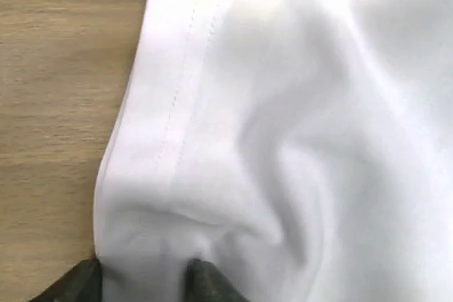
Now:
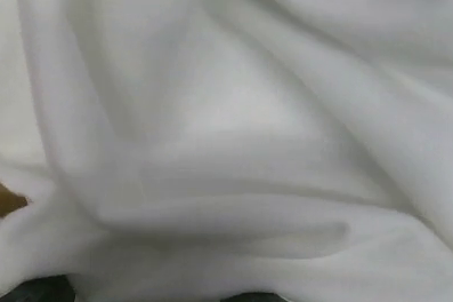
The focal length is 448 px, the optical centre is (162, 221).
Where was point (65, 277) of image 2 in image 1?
on the gripper
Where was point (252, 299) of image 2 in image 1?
on the gripper
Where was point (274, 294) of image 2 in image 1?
on the gripper
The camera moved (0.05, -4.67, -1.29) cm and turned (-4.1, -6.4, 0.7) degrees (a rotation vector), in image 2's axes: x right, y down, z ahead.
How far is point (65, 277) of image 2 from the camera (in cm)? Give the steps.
In image 1: it moves with the camera, so can't triangulate
Depth ≈ 14.0 cm
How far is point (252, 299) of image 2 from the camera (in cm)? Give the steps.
In image 1: it moves with the camera, so can't triangulate
Depth ≈ 10.5 cm
